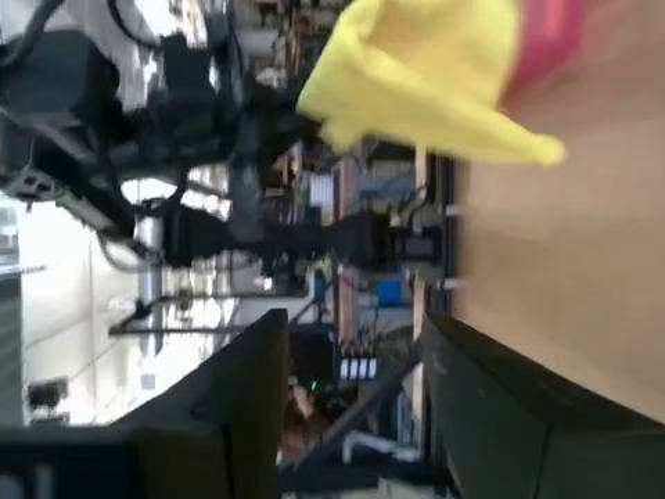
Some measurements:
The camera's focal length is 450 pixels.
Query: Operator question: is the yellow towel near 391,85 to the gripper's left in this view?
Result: No
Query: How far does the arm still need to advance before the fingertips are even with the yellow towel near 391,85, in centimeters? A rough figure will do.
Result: 21 centimeters
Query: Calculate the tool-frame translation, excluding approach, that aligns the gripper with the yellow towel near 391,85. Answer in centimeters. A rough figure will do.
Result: 4 centimeters to the right / 5 centimeters up
